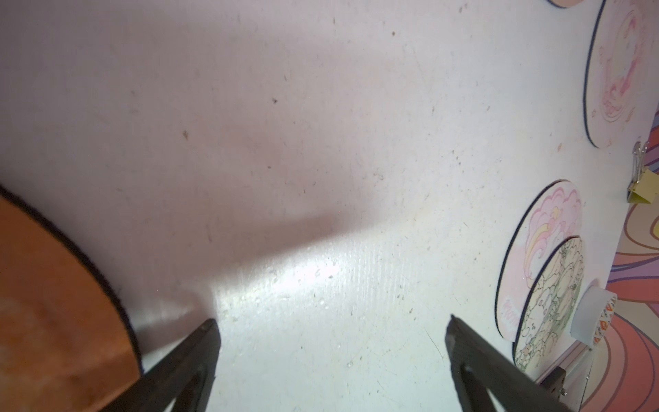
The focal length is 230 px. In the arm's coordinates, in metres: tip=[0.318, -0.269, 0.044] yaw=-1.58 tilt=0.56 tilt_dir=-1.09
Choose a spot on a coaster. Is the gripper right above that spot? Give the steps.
Coaster: pixel (550, 222)
Going straight down, the gripper lands at: (301, 295)
Offset right in the image ≈ 0.284 m
Offset up in the image ≈ -0.002 m
Image right, in the arm's axes = (cos(yaw), sin(yaw)) = (cos(-1.58), sin(-1.58)) = (-0.009, -1.000)
Image up, in the arm's axes = (-sin(yaw), cos(yaw)) = (1.000, -0.009)
Move = offset right × image right + offset up × image up = 0.284 × (-0.009, -1.000) + (-0.002) × (1.000, -0.009) = (-0.005, -0.284) m
Goal = tip + move = (0.318, -0.269) + (-0.005, -0.284) = (0.313, -0.553) m
Distance to move = √((-0.005)² + (-0.284)²) = 0.284 m
Lined up (within 0.02 m)? 0.284 ≥ 0.02, so no
